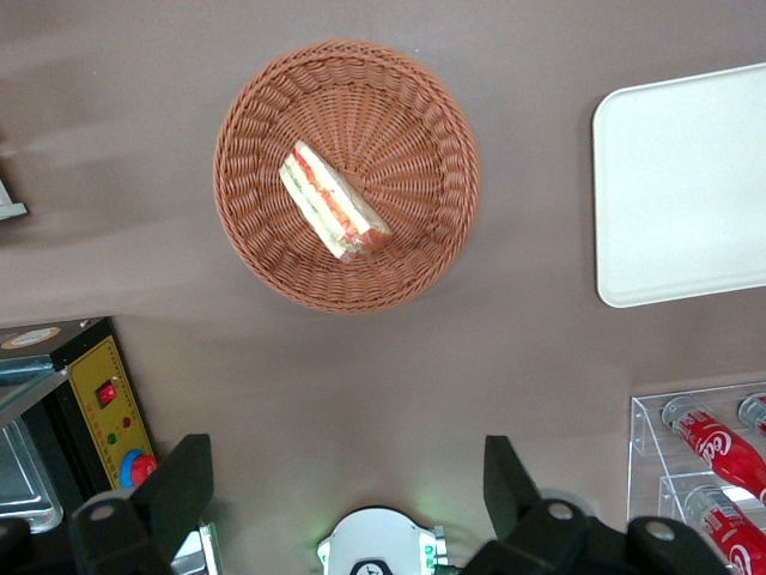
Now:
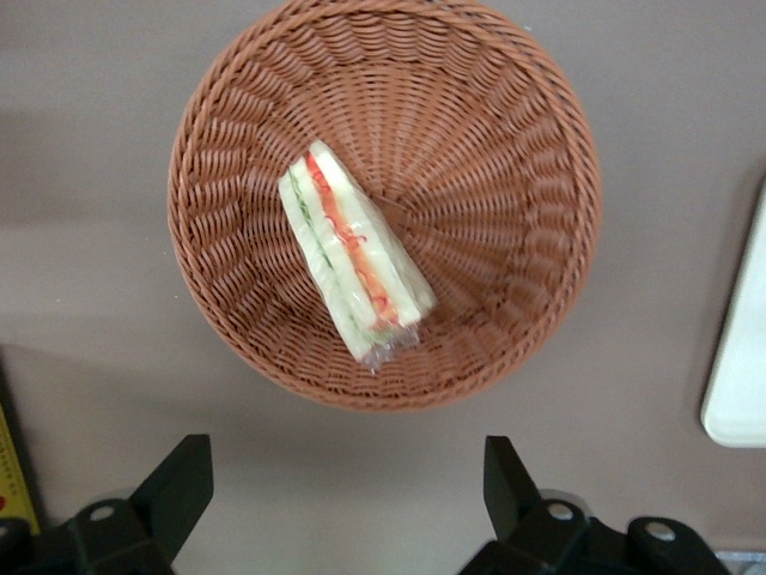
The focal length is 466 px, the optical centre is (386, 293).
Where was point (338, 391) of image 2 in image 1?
[337, 301]
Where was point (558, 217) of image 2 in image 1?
[455, 163]
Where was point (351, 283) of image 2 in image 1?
[328, 216]
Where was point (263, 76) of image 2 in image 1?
[261, 107]
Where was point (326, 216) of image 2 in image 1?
[309, 183]
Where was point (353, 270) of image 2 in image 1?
[329, 209]
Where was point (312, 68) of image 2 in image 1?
[289, 98]
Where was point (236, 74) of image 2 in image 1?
[245, 109]
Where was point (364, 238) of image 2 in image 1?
[333, 191]
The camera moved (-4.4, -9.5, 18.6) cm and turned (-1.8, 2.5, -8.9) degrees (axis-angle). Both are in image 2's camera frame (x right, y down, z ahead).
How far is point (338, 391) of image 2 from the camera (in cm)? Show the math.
Same point in image 1: (337, 301)
Lens distortion: small
Corrected for the turn = (337, 301) rotated by (1.8, -2.5, 8.9) degrees = (317, 277)
Shift in y = 277 − 391 = -114 px
Pixels from centre = 277 − 293 = -16 px
Depth = (focal length × move down − pixels from centre × move ahead) / shift = (466 × (-9.5) − (-16) × 18.6) / (-114) = (-4427 − (-297.6)) / (-114) = -4129.4 / (-114) = 36.2 cm
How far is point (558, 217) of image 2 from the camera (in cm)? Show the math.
Same point in image 1: (455, 163)
Lens distortion: small
Corrected for the turn = (455, 163) rotated by (1.8, -2.5, 8.9) degrees = (455, 159)
Shift in x = 455 − 558 = -103 px
Pixels from centre = 455 − 386 = 69 px
Depth = (focal length × move right − pixels from centre × move ahead) / shift = (466 × (-4.4) − 69 × 18.6) / (-103) = (-2050.4 − 1283.4) / (-103) = -3333.8 / (-103) = 32.4 cm
